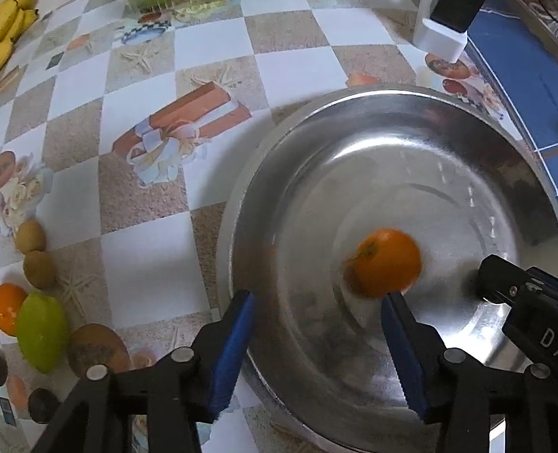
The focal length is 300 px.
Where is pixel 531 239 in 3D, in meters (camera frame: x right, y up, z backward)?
(0.187, -0.011, -0.169)

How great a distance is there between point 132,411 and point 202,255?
11.7cm

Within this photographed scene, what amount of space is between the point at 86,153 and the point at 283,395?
0.704 feet

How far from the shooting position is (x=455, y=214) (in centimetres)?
18.5

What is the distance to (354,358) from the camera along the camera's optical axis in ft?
0.528

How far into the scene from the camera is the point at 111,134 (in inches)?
7.91

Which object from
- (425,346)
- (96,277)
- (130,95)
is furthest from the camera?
(130,95)

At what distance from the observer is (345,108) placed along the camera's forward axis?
175 millimetres

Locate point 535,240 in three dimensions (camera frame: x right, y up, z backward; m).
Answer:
(0.189, -0.012, -0.166)

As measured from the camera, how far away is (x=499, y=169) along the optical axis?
18.1 centimetres

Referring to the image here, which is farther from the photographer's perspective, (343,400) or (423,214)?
(423,214)

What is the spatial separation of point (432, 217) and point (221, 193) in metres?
0.140

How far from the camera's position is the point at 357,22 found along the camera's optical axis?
239mm

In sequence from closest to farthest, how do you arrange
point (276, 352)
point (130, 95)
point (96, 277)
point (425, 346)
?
point (425, 346) < point (276, 352) < point (96, 277) < point (130, 95)

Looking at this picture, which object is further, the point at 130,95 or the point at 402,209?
the point at 130,95

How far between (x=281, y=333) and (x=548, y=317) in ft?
0.424

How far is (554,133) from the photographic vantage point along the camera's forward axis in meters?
0.211

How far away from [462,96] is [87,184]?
315mm

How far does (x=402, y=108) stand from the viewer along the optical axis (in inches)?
7.19

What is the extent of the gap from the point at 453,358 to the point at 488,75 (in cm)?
30.2

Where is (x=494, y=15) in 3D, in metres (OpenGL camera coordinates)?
(0.296, 0.304, -0.270)

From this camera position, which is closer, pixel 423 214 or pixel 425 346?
pixel 425 346

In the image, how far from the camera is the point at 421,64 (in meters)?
0.226
